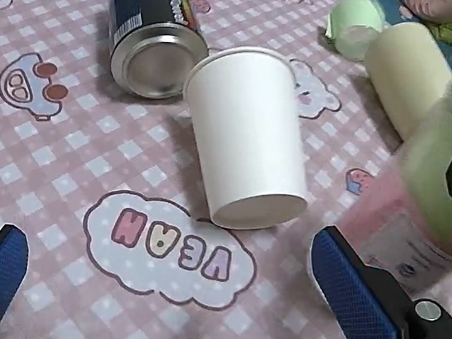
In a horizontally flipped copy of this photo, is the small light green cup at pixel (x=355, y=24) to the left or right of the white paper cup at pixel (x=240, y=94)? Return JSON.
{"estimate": "left"}
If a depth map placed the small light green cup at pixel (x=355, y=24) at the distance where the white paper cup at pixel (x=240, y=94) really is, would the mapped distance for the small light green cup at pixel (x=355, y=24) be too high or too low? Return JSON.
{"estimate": "too low"}
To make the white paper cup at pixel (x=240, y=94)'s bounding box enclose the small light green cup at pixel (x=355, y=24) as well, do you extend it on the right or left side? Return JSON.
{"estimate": "right"}
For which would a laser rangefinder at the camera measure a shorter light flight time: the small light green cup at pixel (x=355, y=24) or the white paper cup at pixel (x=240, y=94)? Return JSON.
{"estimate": "the white paper cup"}
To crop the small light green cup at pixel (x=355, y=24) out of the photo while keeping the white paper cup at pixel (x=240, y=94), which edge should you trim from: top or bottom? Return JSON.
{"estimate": "top"}
